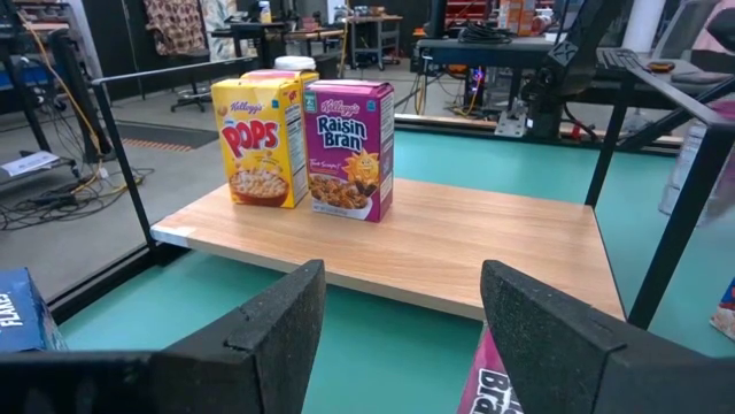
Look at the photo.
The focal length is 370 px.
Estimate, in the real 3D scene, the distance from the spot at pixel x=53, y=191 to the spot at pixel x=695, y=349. Approximately 121.4 in
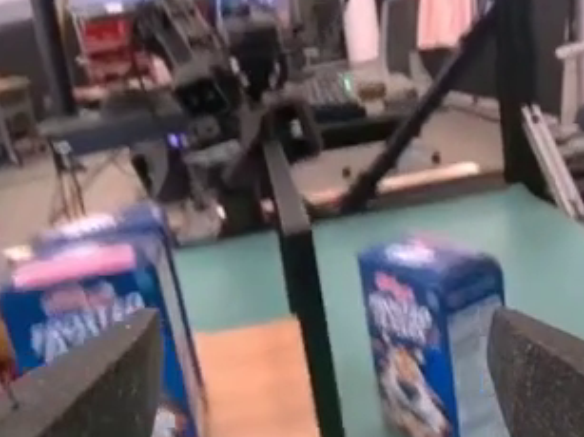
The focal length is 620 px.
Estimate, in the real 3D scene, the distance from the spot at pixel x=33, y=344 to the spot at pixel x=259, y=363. Approximately 6.9 in
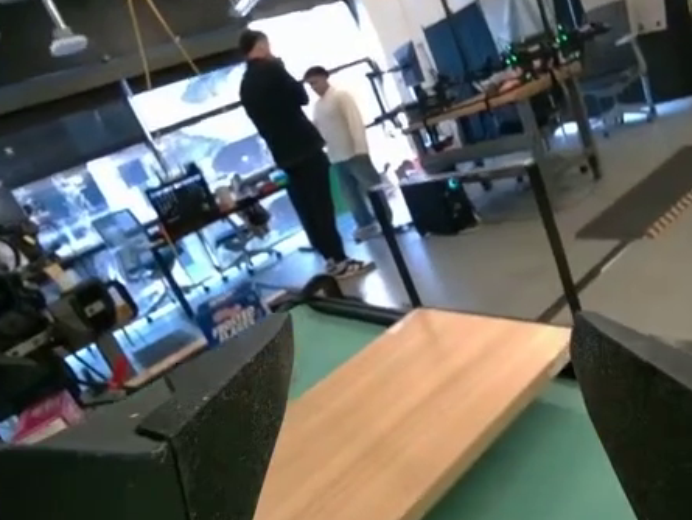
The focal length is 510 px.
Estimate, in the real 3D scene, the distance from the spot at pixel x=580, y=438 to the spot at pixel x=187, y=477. Approximately 11.8 in
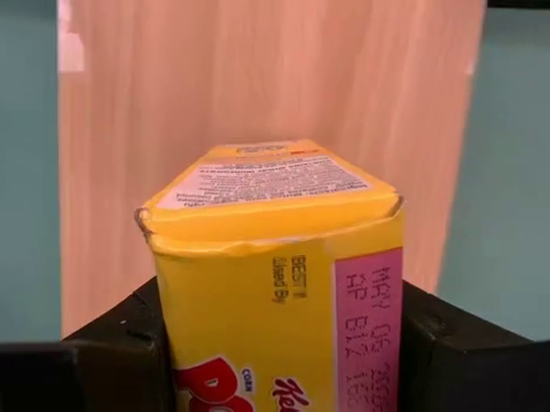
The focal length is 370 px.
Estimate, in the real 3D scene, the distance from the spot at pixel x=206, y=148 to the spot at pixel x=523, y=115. Approximately 6.7 in
